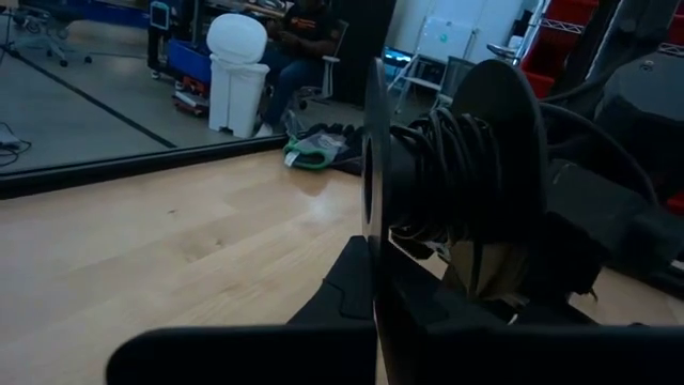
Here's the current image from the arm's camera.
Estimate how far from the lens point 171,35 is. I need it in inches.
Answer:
133.4 in.
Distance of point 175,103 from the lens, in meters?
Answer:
3.282 m.
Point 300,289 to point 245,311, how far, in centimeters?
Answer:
5.5 cm.
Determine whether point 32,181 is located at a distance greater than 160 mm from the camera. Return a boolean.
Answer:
True
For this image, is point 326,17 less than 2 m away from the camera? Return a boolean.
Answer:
False
